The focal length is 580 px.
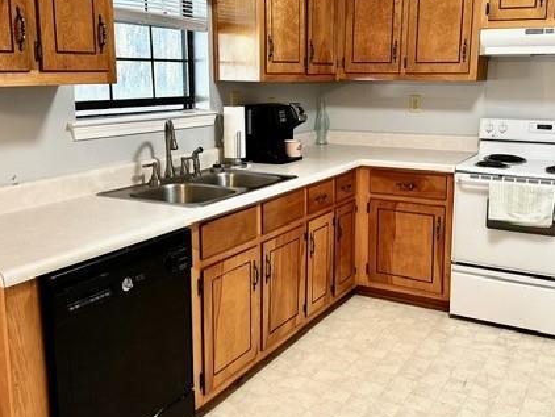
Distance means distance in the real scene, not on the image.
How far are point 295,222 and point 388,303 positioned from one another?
1.09 m

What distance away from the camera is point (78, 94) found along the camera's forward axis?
2.54m

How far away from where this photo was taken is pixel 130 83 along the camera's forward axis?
9.22ft

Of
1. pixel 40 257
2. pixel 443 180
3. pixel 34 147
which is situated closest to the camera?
pixel 40 257

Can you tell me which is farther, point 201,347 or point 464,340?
point 464,340

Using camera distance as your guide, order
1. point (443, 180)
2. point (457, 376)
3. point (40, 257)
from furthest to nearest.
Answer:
point (443, 180), point (457, 376), point (40, 257)

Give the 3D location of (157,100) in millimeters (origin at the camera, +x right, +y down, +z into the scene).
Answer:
(-602, -544, 2946)

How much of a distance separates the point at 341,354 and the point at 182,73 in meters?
1.66

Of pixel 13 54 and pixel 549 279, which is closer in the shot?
pixel 13 54

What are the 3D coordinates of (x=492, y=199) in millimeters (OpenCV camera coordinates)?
(1140, -49, 3045)

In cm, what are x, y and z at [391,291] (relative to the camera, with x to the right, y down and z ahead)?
(71, 51, 362)

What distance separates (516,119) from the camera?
11.5 ft

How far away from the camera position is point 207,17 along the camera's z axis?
9.92 ft

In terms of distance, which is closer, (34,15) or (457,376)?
(34,15)

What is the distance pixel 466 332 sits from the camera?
3213 mm

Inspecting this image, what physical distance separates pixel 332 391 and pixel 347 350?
0.40 meters

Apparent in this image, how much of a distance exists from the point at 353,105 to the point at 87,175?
2.20m

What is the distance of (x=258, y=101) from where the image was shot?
347cm

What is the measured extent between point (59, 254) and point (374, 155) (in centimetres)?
230

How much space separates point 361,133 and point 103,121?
2079mm

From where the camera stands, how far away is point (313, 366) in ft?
9.39

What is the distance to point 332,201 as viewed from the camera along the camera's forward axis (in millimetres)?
3229

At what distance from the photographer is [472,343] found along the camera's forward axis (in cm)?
307
